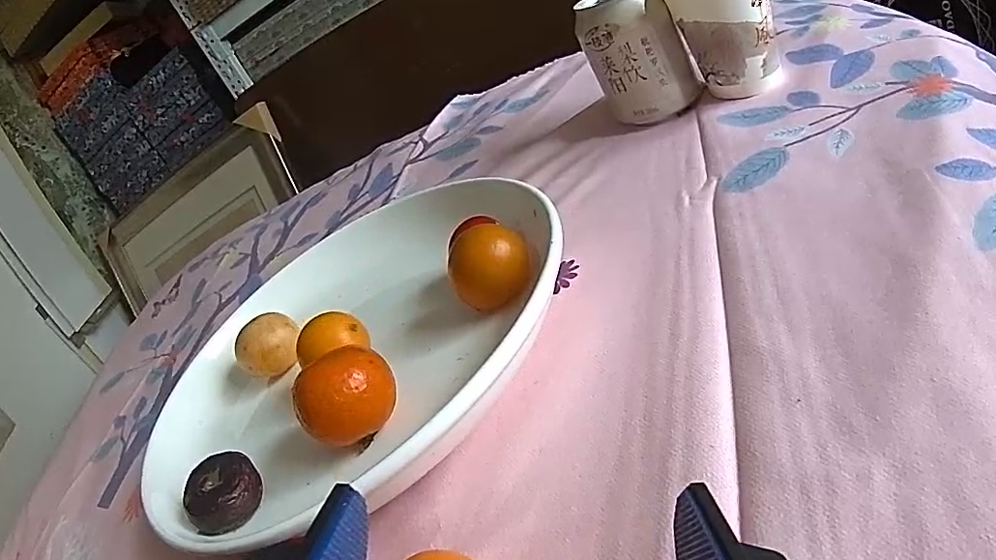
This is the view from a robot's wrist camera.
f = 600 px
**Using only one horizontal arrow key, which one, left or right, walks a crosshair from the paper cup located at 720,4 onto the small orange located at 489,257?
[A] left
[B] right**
A

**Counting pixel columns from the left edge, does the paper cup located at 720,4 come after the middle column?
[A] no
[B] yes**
B

